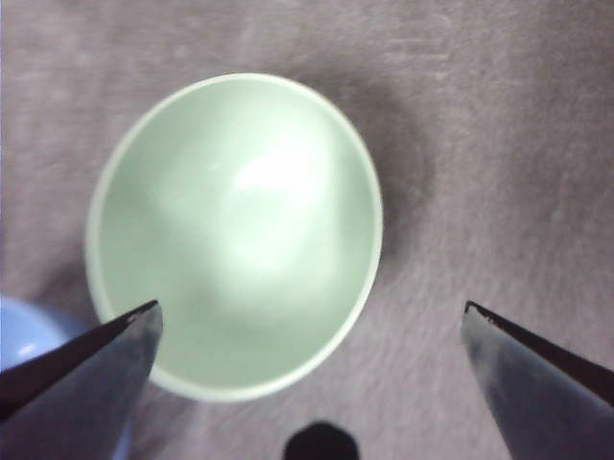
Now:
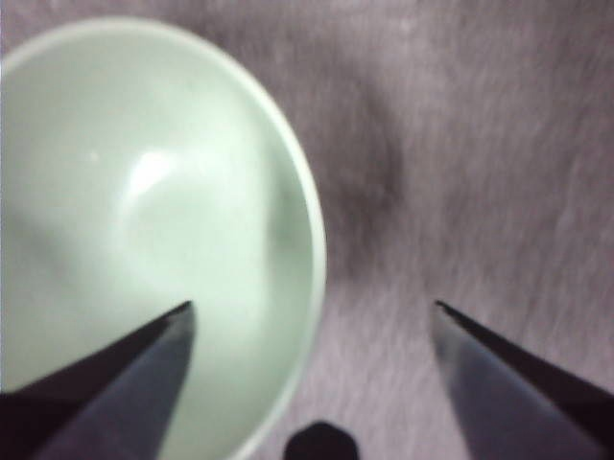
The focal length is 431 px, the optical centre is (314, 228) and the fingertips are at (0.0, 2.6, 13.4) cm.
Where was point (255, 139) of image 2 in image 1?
[335, 154]
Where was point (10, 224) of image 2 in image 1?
[145, 210]
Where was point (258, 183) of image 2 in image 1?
[332, 186]
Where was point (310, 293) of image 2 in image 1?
[368, 267]
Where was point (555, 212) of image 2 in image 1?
[550, 209]
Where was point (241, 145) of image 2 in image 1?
[322, 158]
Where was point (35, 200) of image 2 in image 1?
[163, 194]
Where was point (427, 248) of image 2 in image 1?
[452, 235]
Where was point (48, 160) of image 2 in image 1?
[178, 166]
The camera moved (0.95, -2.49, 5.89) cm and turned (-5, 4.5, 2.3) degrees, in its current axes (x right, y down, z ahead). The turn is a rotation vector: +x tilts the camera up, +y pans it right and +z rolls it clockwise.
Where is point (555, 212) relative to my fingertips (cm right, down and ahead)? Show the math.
Same point in image 1: (550, 209)
Lens distortion: small
Corrected for the turn = (550, 209) rotated by (5, -4.5, -2.3) degrees = (508, 164)
Shift in y = 164 − 212 = -48 px
Pixels from centre = 164 − 228 = -64 px
Depth = (focal length × move down − pixels from centre × move ahead) / shift = (431 × (-2.49) − (-64) × 5.89) / (-48) = (-1073.19 − (-376.96)) / (-48) = -696.23 / (-48) = 14.5 cm
Right of the camera = (x − centre x) × depth / focal length = (555 − 314) × 14.5 / 431 = 8.1 cm
Down from the camera = (y − centre y) × depth / focal length = (212 − 228) × 14.5 / 431 = -0.5 cm
Offset = (right, down, depth) − fingertips = (8.1, -0.5, 14.5) − (0.0, 2.6, 13.4) = (8.1, -3.1, 1.1) cm
Would closing now pinch that exact spot? no
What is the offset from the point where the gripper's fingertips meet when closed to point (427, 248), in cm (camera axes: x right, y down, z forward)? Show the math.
Same point in image 1: (452, 235)
Lens distortion: small
Corrected for the turn = (452, 235) rotated by (5, -4.5, -2.3) degrees = (415, 193)
Shift in y = 193 − 248 = -55 px
Pixels from centre = 193 − 228 = -35 px
Depth = (focal length × move down − pixels from centre × move ahead) / shift = (431 × (-2.49) − (-35) × 5.89) / (-55) = (-1073.19 − (-206.15)) / (-55) = -867.04 / (-55) = 15.8 cm
Right of the camera = (x − centre x) × depth / focal length = (427 − 314) × 15.8 / 431 = 4.1 cm
Down from the camera = (y − centre y) × depth / focal length = (248 − 228) × 15.8 / 431 = 0.7 cm
Offset = (right, down, depth) − fingertips = (4.1, 0.7, 15.8) − (0.0, 2.6, 13.4) = (4.1, -1.9, 2.4) cm
Would closing now pinch that exact spot? no
